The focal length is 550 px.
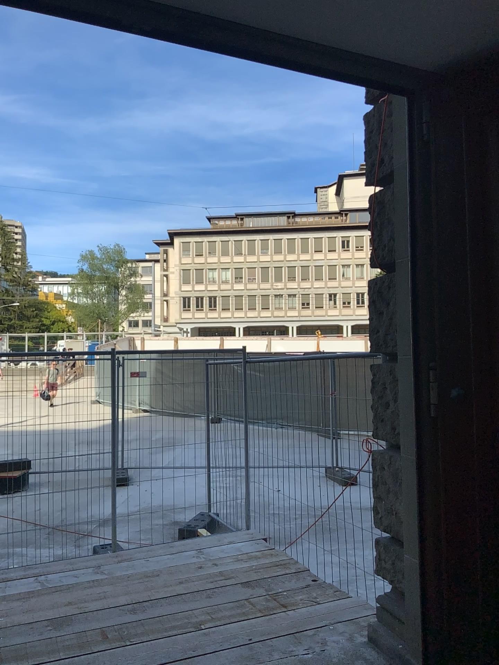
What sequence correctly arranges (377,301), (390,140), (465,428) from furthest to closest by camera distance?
(377,301)
(390,140)
(465,428)

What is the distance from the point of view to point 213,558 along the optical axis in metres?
4.58

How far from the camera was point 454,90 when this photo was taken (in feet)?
7.73

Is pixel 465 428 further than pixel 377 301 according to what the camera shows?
No

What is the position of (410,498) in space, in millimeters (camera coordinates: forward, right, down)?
(2445, 716, 766)

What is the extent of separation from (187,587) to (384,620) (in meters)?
1.50

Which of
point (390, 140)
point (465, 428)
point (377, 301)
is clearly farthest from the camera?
point (377, 301)

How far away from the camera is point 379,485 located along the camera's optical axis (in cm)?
320

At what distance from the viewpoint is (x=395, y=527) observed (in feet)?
10.00

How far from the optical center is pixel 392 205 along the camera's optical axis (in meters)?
2.88

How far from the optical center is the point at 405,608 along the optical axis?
2.50 metres

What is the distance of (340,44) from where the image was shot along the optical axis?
7.33 feet

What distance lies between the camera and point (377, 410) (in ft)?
10.6

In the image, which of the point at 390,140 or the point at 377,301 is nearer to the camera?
the point at 390,140

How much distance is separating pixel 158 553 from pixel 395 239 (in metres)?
3.51

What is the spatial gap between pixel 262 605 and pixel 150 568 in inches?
42.9

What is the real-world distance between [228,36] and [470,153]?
1.07 m

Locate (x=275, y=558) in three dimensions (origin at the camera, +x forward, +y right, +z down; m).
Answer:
(4.50, 0.22, 1.90)

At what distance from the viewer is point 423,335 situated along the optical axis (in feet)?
7.93

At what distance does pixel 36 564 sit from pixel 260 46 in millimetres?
4229

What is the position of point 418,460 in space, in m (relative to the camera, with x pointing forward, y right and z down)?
(2.40, 0.74, 0.58)

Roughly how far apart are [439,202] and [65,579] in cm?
373
